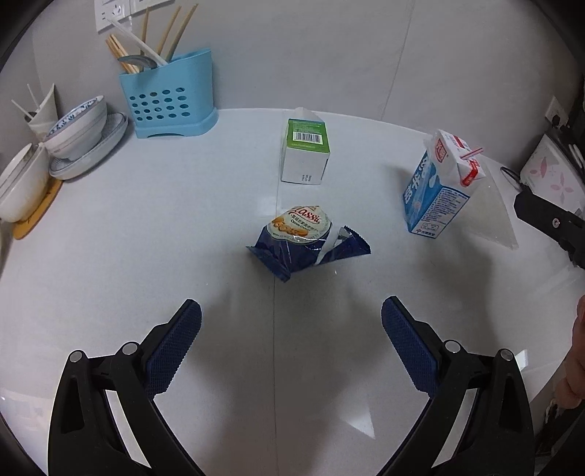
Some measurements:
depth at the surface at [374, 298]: 18.8 centimetres
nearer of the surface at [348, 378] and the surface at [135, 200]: The surface at [348, 378]
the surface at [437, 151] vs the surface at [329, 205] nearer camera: The surface at [437, 151]
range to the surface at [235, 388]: 14.1 centimetres
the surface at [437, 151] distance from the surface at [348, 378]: 22.3 centimetres
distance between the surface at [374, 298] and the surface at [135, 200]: 29.0 centimetres
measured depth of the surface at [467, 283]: 20.1 centimetres
